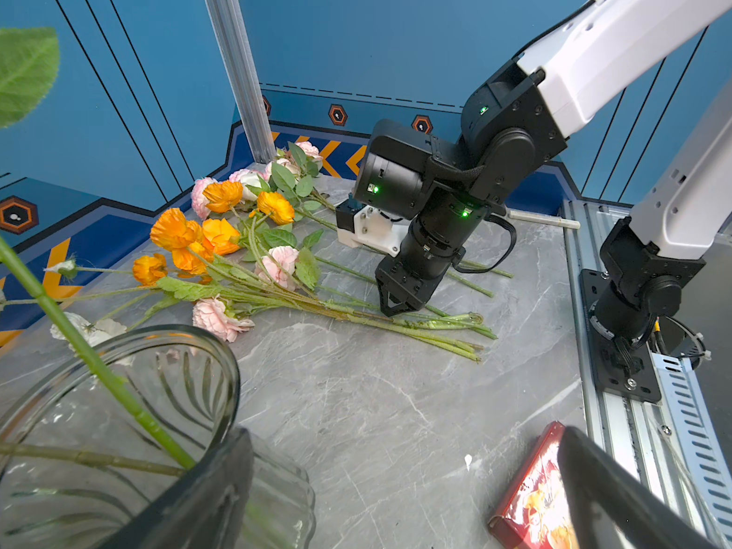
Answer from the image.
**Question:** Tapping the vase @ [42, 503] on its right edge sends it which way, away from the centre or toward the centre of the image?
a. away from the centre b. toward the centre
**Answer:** a. away from the centre

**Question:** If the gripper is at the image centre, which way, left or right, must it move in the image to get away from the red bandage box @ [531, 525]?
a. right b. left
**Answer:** b. left

